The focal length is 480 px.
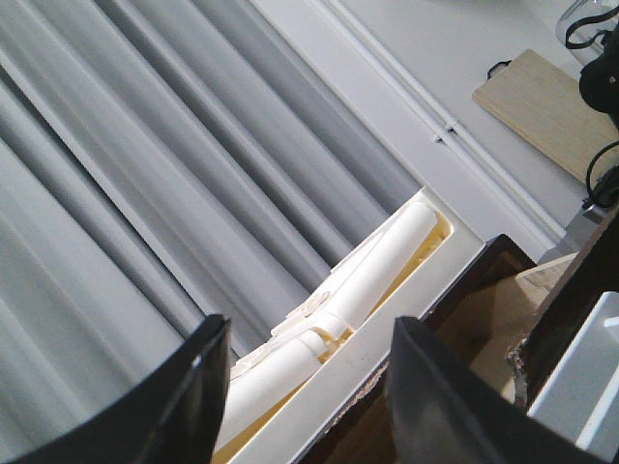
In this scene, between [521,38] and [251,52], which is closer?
[251,52]

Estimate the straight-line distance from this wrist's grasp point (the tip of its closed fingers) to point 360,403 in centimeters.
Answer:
21.8

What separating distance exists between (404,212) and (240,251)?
21.01 inches

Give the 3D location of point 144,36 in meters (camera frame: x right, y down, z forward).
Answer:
(-0.354, -0.377, 1.028)

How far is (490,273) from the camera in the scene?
0.414m

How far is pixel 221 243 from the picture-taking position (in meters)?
0.901

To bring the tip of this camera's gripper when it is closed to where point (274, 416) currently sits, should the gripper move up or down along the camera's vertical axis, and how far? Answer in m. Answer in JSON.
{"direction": "down", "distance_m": 0.095}

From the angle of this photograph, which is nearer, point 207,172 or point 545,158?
point 207,172

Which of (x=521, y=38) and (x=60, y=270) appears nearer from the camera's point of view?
(x=60, y=270)

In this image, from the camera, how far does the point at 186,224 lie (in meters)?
0.909

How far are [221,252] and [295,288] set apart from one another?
0.155m

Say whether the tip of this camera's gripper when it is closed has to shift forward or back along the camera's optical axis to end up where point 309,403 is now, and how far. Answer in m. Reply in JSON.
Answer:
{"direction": "forward", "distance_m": 0.193}

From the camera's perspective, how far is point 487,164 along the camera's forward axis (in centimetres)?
115.9

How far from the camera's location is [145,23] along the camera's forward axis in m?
1.024

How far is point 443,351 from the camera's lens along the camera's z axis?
0.309 feet

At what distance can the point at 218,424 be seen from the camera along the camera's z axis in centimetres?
10.3

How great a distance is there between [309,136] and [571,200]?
2.210 ft

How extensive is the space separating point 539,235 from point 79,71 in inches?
40.97

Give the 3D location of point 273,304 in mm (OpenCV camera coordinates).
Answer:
(-69, 170, 888)

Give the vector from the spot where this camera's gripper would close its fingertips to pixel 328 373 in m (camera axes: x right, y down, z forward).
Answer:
(0.013, 0.075, 0.205)

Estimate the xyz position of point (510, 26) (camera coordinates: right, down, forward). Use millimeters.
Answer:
(588, -547, 1416)

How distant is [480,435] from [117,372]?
82.3 centimetres

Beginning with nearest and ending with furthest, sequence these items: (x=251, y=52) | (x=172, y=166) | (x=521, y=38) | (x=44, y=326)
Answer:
(x=44, y=326) < (x=172, y=166) < (x=251, y=52) < (x=521, y=38)

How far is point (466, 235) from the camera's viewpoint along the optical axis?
40.2cm

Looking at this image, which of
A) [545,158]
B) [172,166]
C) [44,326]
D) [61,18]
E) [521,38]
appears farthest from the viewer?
[521,38]

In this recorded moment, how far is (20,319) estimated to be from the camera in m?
0.740

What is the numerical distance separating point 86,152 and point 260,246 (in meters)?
0.364
